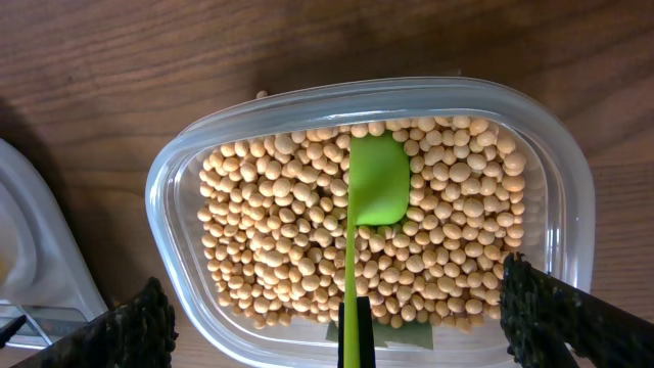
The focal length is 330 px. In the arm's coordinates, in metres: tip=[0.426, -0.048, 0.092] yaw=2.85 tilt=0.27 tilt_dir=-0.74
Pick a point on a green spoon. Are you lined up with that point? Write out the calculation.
Green spoon: at (378, 202)
Spot straight below the gripper: (353, 228)
Error right in the picture: about 0.010 m
Error up in the picture: about 0.015 m
Picture right, in the arm's axes = (cos(yaw), sin(yaw)) = (cos(2.85), sin(2.85)) = (-0.958, 0.287)
Picture up, in the arm's axes = (-sin(yaw), cos(yaw)) = (-0.287, -0.958)
Move = error right * picture right + error up * picture up = 0.010 * (-0.958, 0.287) + 0.015 * (-0.287, -0.958) = (-0.014, -0.011) m
Goal = tip + move = (0.426, -0.048) + (-0.014, -0.011) = (0.412, -0.059) m
Length of the move = sqrt((-0.014)^2 + (-0.011)^2) = 0.018 m
Lined up (within 0.02 m)? 0.018 < 0.02, so yes
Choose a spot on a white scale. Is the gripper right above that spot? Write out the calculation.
White scale: at (48, 291)
Spot straight below the gripper: (353, 228)
Error right in the picture: about -0.253 m
Error up in the picture: about -0.104 m
Picture right, in the arm's axes = (cos(yaw), sin(yaw)) = (cos(2.85), sin(2.85)) = (-0.958, 0.287)
Picture up, in the arm's axes = (-sin(yaw), cos(yaw)) = (-0.287, -0.958)
Move = error right * picture right + error up * picture up = -0.253 * (-0.958, 0.287) + (-0.104) * (-0.287, -0.958) = (0.272, 0.027) m
Goal = tip + move = (0.426, -0.048) + (0.272, 0.027) = (0.698, -0.021) m
Length of the move = sqrt(0.272^2 + 0.027^2) = 0.273 m
Lined up (within 0.02 m)? 0.273 >= 0.02, so no
